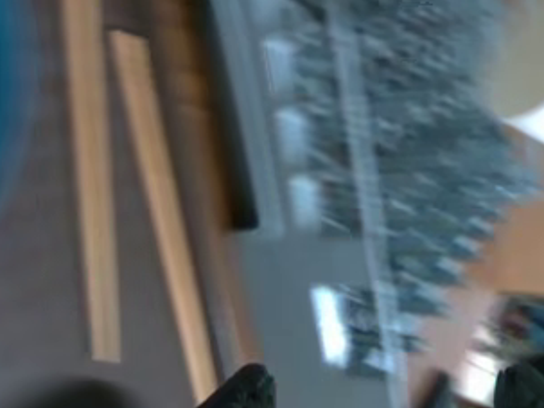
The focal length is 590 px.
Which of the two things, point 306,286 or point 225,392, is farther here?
point 306,286

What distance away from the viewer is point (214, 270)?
366 millimetres

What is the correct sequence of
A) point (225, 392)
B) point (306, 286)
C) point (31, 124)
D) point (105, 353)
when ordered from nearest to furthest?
point (225, 392) → point (31, 124) → point (105, 353) → point (306, 286)

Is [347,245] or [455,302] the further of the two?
[455,302]

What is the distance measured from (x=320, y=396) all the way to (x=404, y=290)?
0.128 metres

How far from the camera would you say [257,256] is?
0.375 metres

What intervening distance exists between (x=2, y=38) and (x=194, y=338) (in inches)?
7.85

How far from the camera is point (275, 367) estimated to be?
0.399 metres

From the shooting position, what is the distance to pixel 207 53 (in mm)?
355

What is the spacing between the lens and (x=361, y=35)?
1.653 ft

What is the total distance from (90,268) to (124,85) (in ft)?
0.306

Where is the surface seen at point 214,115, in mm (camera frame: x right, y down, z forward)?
(-33, -54, 367)

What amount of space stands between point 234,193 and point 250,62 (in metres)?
0.086

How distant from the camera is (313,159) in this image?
341 mm

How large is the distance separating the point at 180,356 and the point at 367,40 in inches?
12.43

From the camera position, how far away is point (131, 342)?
12.58 inches

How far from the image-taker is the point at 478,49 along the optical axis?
0.709m

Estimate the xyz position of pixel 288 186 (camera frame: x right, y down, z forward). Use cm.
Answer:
(1.1, -1.1, 34.6)

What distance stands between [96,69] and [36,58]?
29 millimetres

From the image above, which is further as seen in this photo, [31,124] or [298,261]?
[298,261]

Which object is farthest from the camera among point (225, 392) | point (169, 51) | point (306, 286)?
point (306, 286)

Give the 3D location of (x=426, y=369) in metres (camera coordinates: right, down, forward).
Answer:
(0.180, 0.193, 0.665)

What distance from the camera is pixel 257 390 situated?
3.64 inches
